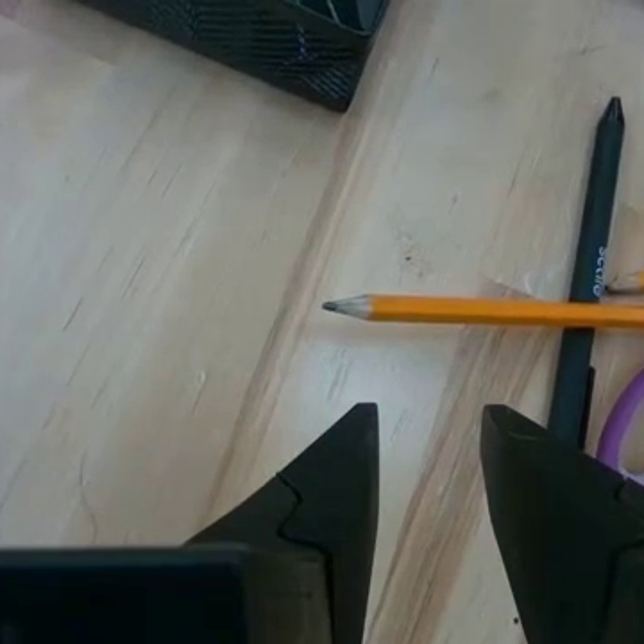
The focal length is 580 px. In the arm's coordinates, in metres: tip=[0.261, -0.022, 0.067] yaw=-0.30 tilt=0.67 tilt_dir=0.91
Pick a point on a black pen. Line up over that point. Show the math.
Black pen: pixel (567, 419)
Where the gripper would land: (356, 452)
Gap right in the picture ≈ 0.067 m
Gap up in the picture ≈ 0.011 m
Picture right, in the arm's axes = (cos(yaw), sin(yaw)) = (cos(-0.30), sin(-0.30)) = (0.955, -0.296)
Picture up, in the arm's axes = (-sin(yaw), cos(yaw)) = (0.296, 0.955)
Move = gap right * picture right + gap up * picture up = 0.067 * (0.955, -0.296) + 0.011 * (0.296, 0.955) = (0.067, -0.009) m
Goal = tip + move = (0.261, -0.022) + (0.067, -0.009) = (0.328, -0.031) m
Distance to move = sqrt(0.067^2 + (-0.009)^2) = 0.068 m
Already lined up (within 0.02 m)? 0.068 >= 0.02, so no
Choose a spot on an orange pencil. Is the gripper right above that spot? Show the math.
Orange pencil: pixel (369, 306)
Where the gripper would land: (356, 452)
Gap right in the picture ≈ -0.002 m
Gap up in the picture ≈ 0.038 m
Picture right, in the arm's axes = (cos(yaw), sin(yaw)) = (cos(-0.30), sin(-0.30)) = (0.955, -0.296)
Picture up, in the arm's axes = (-sin(yaw), cos(yaw)) = (0.296, 0.955)
Move = gap right * picture right + gap up * picture up = -0.002 * (0.955, -0.296) + 0.038 * (0.296, 0.955) = (0.009, 0.037) m
Goal = tip + move = (0.261, -0.022) + (0.009, 0.037) = (0.270, 0.015) m
Distance to move = sqrt(0.009^2 + 0.037^2) = 0.038 m
Lined up (within 0.02 m)? 0.038 >= 0.02, so no
